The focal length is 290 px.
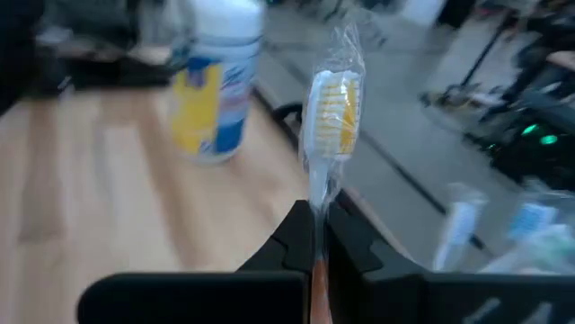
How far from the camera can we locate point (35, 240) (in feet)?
0.942

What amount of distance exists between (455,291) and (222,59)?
1.087 ft

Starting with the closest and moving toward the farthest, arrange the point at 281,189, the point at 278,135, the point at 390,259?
the point at 390,259 < the point at 281,189 < the point at 278,135

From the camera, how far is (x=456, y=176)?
2115 mm

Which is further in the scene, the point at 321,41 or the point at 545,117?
the point at 321,41

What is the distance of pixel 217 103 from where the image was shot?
36.0cm

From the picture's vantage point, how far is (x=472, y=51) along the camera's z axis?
4.684 m

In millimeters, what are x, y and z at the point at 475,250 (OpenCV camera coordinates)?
(1036, 483, 1592)

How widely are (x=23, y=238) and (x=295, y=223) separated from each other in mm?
337

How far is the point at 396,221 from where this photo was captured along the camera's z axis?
5.366 feet

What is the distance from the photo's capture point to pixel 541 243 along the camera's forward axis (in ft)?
0.612

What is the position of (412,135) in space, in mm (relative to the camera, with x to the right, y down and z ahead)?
(1045, -228, 2427)

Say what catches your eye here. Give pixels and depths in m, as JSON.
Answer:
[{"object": "wrapped toothbrush", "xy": [332, 112], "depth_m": 0.106}]

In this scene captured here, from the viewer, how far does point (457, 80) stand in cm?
369.2

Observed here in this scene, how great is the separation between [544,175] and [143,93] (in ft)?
8.682

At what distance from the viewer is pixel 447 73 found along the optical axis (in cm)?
381.7

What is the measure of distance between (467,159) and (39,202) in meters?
2.642

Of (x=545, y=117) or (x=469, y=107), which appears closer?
(x=545, y=117)
